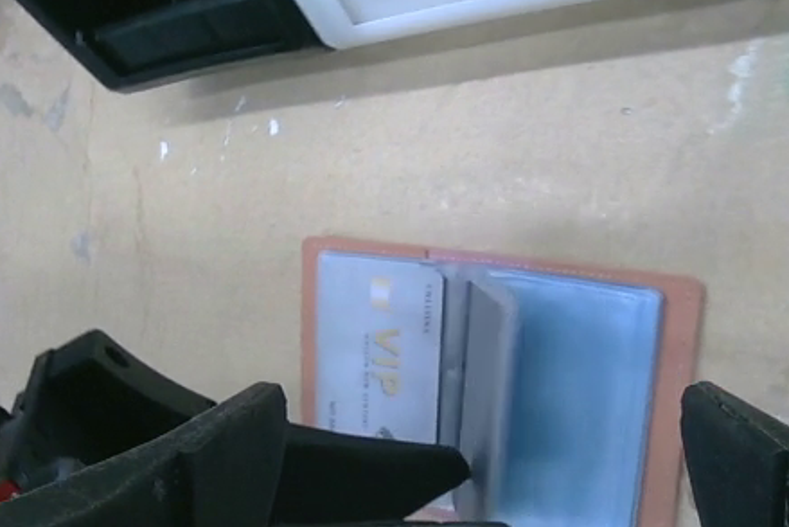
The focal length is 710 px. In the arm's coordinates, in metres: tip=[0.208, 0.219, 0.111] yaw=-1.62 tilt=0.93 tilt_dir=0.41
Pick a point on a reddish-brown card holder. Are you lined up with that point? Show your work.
Reddish-brown card holder: at (664, 396)
Spot straight below the gripper: (625, 351)
Error right in the picture ≈ 0.011 m
Error up in the picture ≈ -0.014 m
Picture right, in the arm's axes = (cos(yaw), sin(yaw)) = (cos(-1.62), sin(-1.62)) = (-0.049, -0.999)
Picture up, in the arm's axes = (-sin(yaw), cos(yaw)) = (0.999, -0.049)
Move = error right × picture right + error up × picture up = 0.011 × (-0.049, -0.999) + (-0.014) × (0.999, -0.049) = (-0.015, -0.010) m
Target = tip + move = (0.208, 0.219) + (-0.015, -0.010) = (0.193, 0.209) m
Length of the move = √((-0.015)² + (-0.010)²) = 0.018 m
Lined up (within 0.02 m)? 0.018 < 0.02, so yes
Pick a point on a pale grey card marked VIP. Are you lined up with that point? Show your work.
Pale grey card marked VIP: at (372, 355)
Spot straight below the gripper: (625, 351)
Error right in the picture ≈ -0.101 m
Error up in the picture ≈ -0.008 m
Picture right, in the arm's axes = (cos(yaw), sin(yaw)) = (cos(-1.62), sin(-1.62)) = (-0.049, -0.999)
Picture up, in the arm's axes = (-sin(yaw), cos(yaw)) = (0.999, -0.049)
Move = error right × picture right + error up × picture up = -0.101 × (-0.049, -0.999) + (-0.008) × (0.999, -0.049) = (-0.003, 0.101) m
Target = tip + move = (0.208, 0.219) + (-0.003, 0.101) = (0.205, 0.320) m
Length of the move = √((-0.003)² + 0.101²) = 0.101 m
Lined up (within 0.02 m)? 0.101 ≥ 0.02, so no
